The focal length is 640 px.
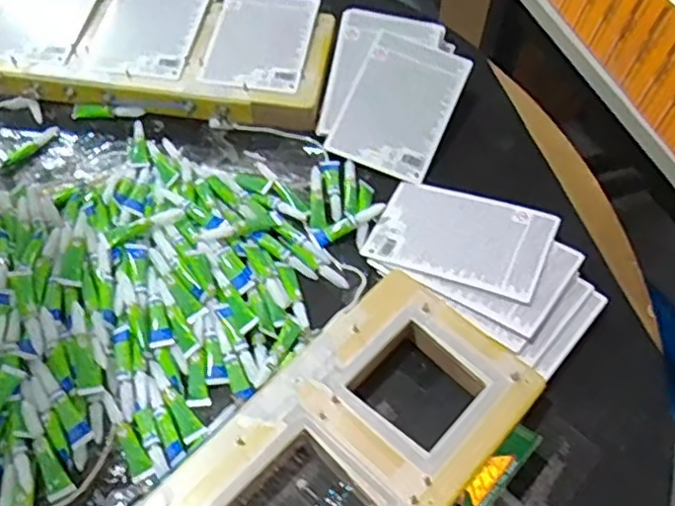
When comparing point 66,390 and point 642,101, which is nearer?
point 66,390

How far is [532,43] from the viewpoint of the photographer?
949 mm

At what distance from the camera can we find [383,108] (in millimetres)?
731

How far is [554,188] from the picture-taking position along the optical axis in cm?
70.8

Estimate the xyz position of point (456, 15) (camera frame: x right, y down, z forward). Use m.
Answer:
(0.306, -0.611, 1.675)

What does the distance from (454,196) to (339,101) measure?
171mm

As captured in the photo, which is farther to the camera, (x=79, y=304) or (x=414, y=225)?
(x=414, y=225)

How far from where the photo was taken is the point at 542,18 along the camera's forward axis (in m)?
0.907

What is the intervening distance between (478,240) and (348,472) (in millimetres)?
267

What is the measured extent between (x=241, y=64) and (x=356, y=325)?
0.359 m

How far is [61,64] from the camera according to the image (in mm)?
739

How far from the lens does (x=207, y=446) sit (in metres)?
0.500

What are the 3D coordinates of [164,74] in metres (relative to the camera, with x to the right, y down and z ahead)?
(-0.197, -0.203, 0.736)

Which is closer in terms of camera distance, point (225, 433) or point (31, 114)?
point (225, 433)

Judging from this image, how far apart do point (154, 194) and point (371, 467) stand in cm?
34.7

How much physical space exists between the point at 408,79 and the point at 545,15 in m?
0.293

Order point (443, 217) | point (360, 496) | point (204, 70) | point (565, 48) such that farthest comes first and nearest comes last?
point (565, 48)
point (204, 70)
point (443, 217)
point (360, 496)

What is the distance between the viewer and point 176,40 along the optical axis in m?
0.761

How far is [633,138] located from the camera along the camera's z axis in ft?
2.612

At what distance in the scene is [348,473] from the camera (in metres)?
0.494

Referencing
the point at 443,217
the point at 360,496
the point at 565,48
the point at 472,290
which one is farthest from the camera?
the point at 565,48

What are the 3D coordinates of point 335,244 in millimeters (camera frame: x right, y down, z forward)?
(-3, -9, 651)

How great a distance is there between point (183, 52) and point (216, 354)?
1.232 feet
